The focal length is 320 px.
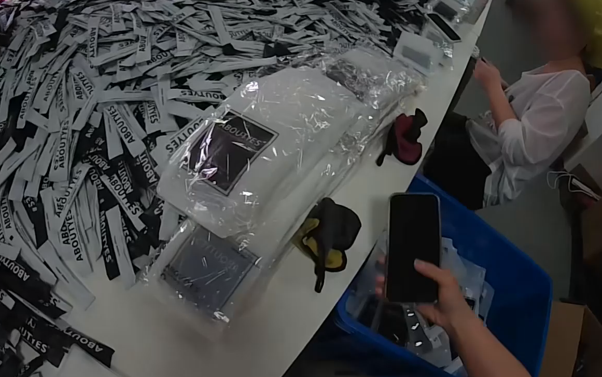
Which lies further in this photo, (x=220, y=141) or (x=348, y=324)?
(x=348, y=324)

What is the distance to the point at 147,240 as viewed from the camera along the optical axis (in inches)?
15.51

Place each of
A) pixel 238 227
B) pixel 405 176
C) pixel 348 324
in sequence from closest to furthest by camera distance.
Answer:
pixel 238 227 → pixel 348 324 → pixel 405 176

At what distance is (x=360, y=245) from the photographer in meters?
0.489

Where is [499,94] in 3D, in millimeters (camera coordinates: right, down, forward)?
(547, -253, 722)

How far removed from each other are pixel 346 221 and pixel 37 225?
48.7cm

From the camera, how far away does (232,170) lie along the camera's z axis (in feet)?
1.185

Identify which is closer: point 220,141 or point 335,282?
point 220,141

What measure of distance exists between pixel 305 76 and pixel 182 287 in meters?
0.330

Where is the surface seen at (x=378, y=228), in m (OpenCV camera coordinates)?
(0.131, 0.067, 0.522)

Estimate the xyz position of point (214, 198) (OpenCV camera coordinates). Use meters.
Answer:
(-0.099, 0.011, 0.353)

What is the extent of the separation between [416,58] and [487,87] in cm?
21.9

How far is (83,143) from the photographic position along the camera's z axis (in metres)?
0.433

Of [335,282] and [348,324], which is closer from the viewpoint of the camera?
[335,282]

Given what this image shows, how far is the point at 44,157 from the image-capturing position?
1.311 ft

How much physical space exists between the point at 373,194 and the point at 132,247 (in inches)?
15.46

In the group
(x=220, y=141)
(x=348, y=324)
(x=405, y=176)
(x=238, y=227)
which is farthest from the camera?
(x=405, y=176)

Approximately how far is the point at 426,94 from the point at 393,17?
15.07 inches

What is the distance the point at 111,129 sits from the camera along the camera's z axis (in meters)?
0.434

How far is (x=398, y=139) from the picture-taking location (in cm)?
61.6

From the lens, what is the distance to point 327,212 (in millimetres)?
451

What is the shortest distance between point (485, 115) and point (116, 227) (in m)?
0.966

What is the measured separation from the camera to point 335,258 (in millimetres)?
458
